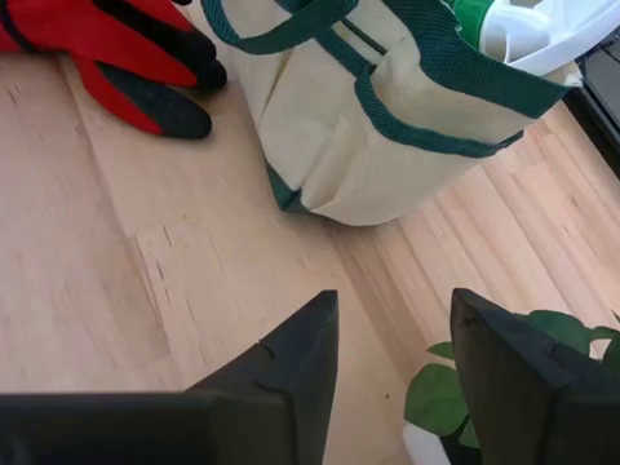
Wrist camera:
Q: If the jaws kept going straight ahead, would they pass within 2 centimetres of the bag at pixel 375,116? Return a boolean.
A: false
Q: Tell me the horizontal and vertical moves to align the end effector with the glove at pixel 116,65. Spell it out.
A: left: fifteen centimetres and up: six centimetres
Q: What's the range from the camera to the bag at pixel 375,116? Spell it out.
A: nineteen centimetres
